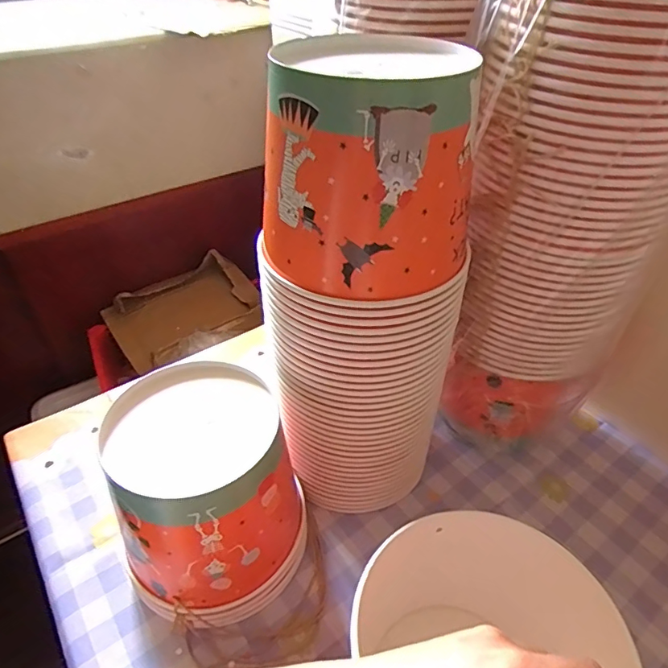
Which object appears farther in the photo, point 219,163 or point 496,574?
point 219,163

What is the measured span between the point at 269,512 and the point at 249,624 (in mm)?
118

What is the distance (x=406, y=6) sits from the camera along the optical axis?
372 millimetres

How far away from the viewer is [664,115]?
11.70 inches

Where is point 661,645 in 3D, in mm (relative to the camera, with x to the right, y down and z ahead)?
(273, 260, 411)

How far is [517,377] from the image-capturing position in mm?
462

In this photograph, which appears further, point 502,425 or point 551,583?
point 502,425

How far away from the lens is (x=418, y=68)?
0.338 m

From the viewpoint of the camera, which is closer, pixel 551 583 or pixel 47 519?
pixel 551 583

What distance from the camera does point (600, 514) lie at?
501 millimetres

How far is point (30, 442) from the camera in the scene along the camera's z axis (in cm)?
54.6

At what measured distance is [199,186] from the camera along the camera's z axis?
1.038 metres

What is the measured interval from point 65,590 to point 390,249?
1.339 ft

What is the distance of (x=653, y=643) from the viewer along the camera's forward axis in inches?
16.16

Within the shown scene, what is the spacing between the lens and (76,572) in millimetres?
444

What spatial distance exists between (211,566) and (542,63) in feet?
1.353

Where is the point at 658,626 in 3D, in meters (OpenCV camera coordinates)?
(0.278, 0.251, 0.421)

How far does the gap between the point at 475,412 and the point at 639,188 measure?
0.877 ft

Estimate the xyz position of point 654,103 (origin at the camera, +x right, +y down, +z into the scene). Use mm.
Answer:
(191, -137, 292)

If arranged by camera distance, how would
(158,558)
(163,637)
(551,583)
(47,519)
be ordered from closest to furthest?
(551,583), (158,558), (163,637), (47,519)

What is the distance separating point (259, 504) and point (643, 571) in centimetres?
37.0

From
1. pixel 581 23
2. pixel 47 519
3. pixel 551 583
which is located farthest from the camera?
pixel 47 519

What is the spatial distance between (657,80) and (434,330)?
0.225 m
